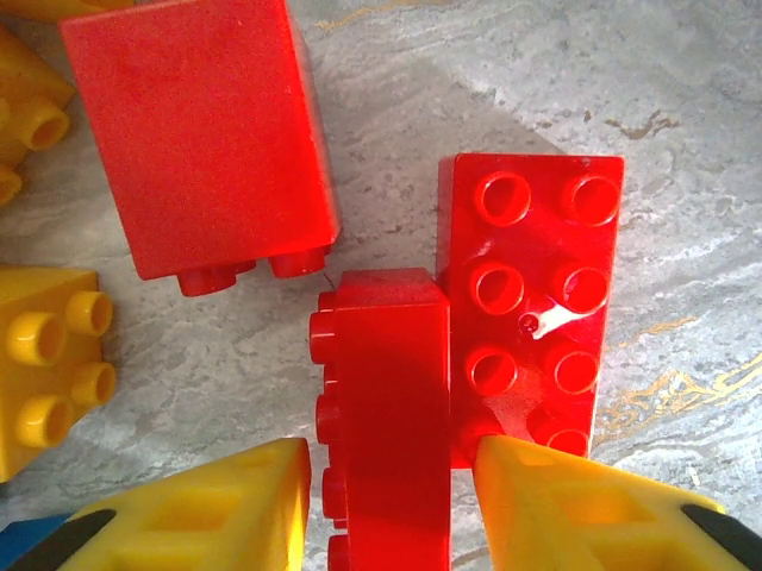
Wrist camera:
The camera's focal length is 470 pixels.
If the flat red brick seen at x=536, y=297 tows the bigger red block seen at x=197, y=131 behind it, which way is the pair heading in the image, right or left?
Right.
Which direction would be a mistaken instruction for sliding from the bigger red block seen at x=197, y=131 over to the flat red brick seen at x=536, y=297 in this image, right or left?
Left.
